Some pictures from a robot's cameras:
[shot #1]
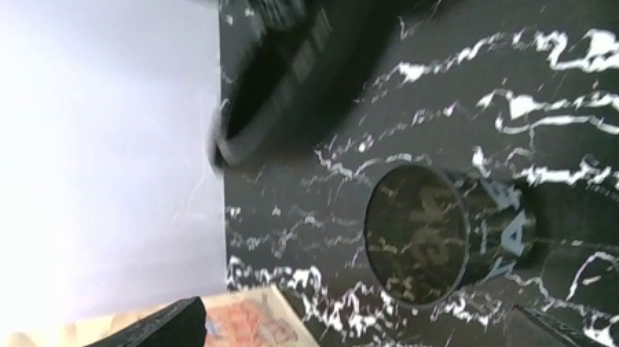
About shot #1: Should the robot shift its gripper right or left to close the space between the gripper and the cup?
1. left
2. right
2
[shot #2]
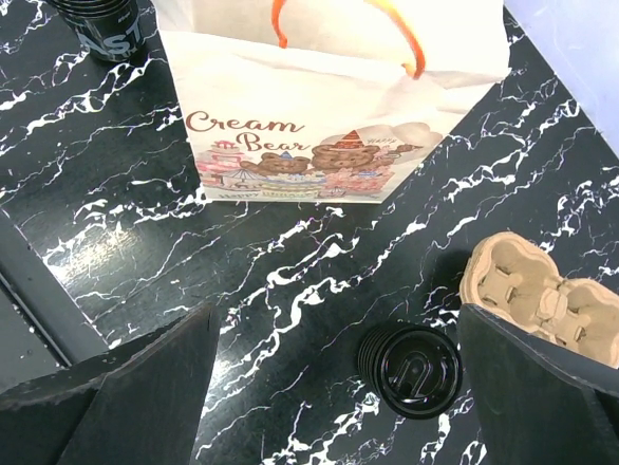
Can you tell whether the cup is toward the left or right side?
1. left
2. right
1
